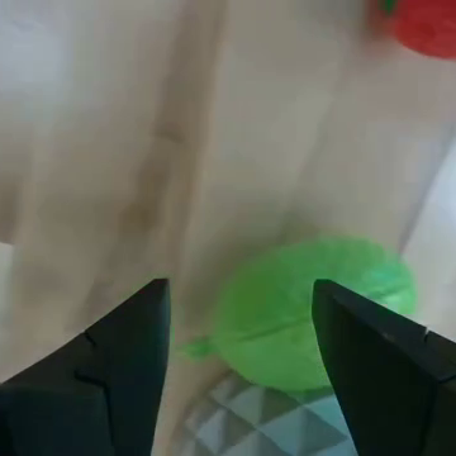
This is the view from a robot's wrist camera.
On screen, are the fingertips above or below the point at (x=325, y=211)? below
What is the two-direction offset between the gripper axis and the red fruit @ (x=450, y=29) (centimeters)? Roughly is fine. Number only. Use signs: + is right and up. 6, 7
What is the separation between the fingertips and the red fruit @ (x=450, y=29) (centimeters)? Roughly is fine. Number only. 9
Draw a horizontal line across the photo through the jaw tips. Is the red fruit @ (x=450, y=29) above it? yes
